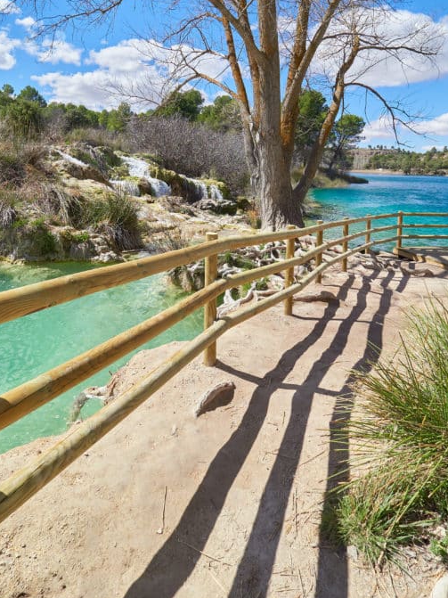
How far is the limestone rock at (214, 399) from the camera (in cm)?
334.6
